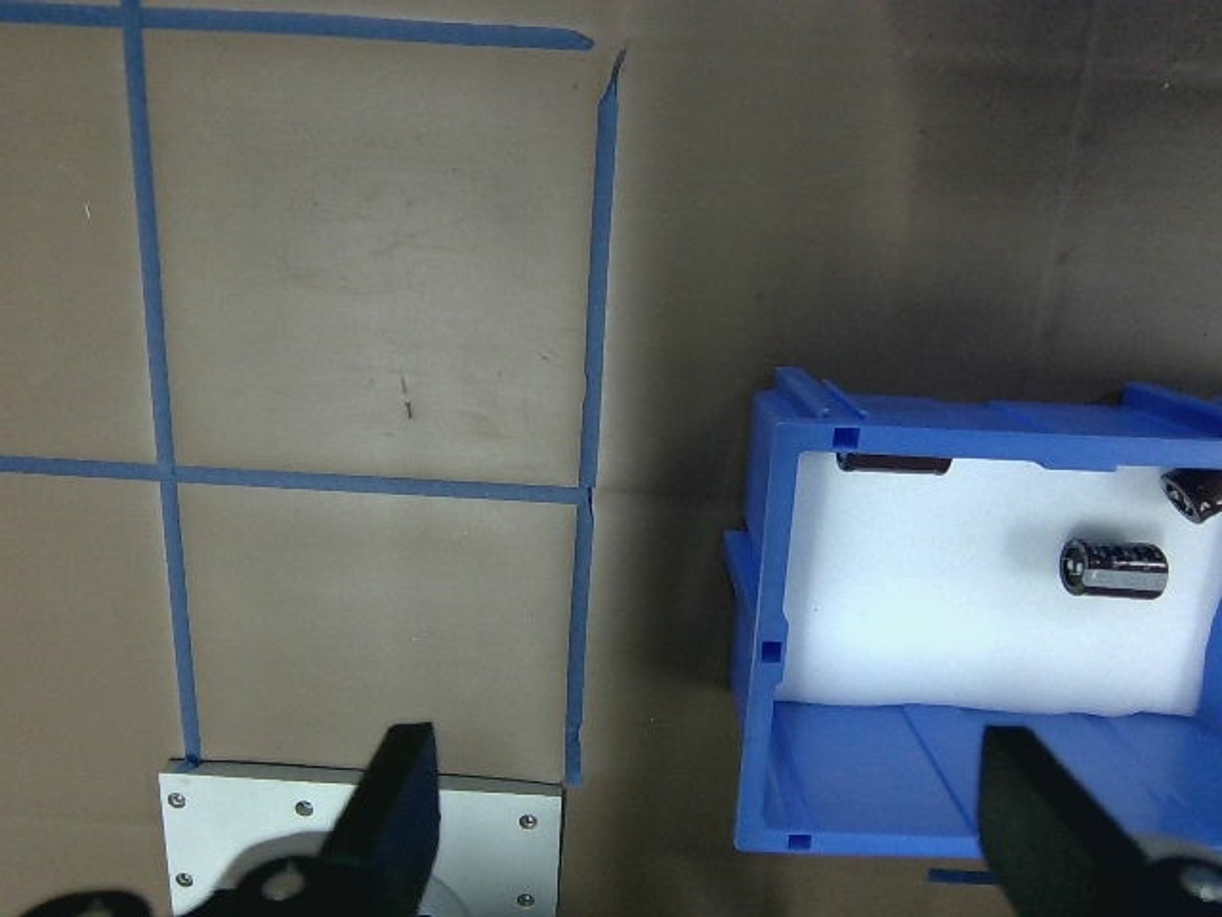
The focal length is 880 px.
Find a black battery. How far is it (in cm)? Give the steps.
Location: (1096, 568)
Opposite edges: (1112, 595), (1115, 543)
Apparent size = √((1115 - 1112)² + (595 - 543)²) = 52 px
True size ≈ 2.7 cm
Distance from the camera = focal length × true size / apparent size = 880 × 2.7 / 52 = 45.7 cm
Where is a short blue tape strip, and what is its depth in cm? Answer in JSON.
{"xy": [358, 29], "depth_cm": 43.7}
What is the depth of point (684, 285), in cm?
46.8
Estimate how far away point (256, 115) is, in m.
0.449
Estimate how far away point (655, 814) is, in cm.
55.9
